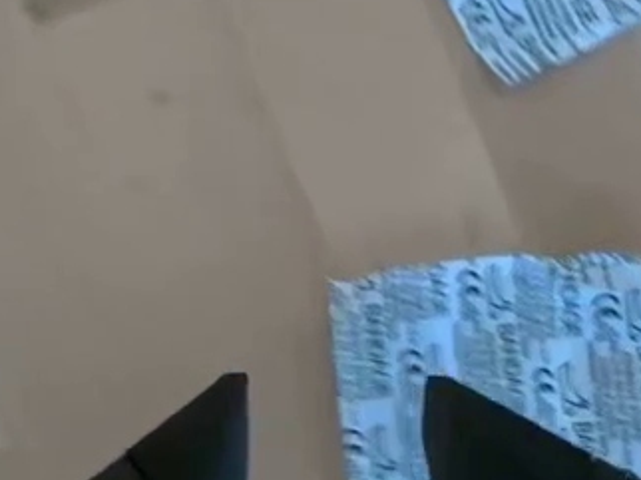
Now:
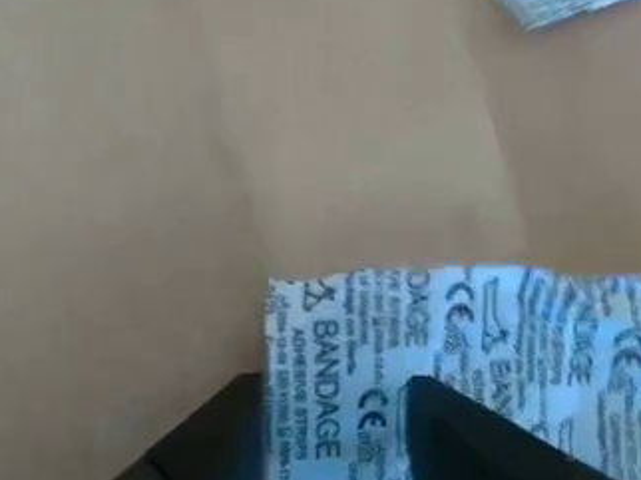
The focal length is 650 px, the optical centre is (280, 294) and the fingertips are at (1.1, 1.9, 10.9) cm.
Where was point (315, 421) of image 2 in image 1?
[369, 373]
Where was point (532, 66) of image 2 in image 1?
[516, 110]
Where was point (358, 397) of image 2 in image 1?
[399, 355]
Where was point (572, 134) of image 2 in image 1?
[551, 154]
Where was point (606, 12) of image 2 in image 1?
[571, 64]
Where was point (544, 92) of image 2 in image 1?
[527, 127]
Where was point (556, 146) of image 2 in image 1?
[539, 164]
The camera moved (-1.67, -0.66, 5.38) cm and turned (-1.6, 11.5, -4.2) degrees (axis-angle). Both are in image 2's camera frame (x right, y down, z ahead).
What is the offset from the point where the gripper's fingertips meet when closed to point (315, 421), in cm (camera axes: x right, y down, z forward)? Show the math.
Same point in image 1: (369, 373)
Lens distortion: small
Without the rotation = (369, 373) rotated by (1.6, -11.5, 4.2) degrees = (233, 356)
Disparity in x = 233 − 315 = -82 px
Pixels from centre = 233 − 280 = -47 px
Depth = (focal length × move right − pixels from centre × move ahead) / disparity = (650 × (-1.67) − (-47) × 5.38) / (-82) = (-1085.5 − (-252.86)) / (-82) = -832.64 / (-82) = 10.2 cm
Right of the camera = (x − centre x) × depth / focal length = (315 − 280) × 10.2 / 650 = 0.5 cm
Down from the camera = (y − centre y) × depth / focal length = (421 − 294) × 10.2 / 650 = 2.0 cm
From the fingertips = (right, down, depth) − fingertips = (0.5, 2.0, 10.2) − (1.1, 1.9, 10.9) = (-0.6, 0.1, -0.7) cm
Between the fingers? yes
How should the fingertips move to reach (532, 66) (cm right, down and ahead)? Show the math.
Same point in image 1: (516, 110)
Lens distortion: small
Without the rotation = (516, 110) rotated by (1.6, -11.5, 4.2) degrees = (391, 113)
Disparity in x = 391 − 532 = -141 px
Pixels from centre = 391 − 280 = 111 px
Depth = (focal length × move right − pixels from centre × move ahead) / disparity = (650 × (-1.67) − 111 × 5.38) / (-141) = (-1085.5 − 597.18) / (-141) = -1682.68 / (-141) = 11.9 cm
Right of the camera = (x − centre x) × depth / focal length = (532 − 280) × 11.9 / 650 = 4.6 cm
Down from the camera = (y − centre y) × depth / focal length = (66 − 294) × 11.9 / 650 = -4.2 cm
From the fingertips = (right, down, depth) − fingertips = (4.6, -4.2, 11.9) − (1.1, 1.9, 10.9) = (3.5, -6.1, 1.0) cm
Between the fingers? no
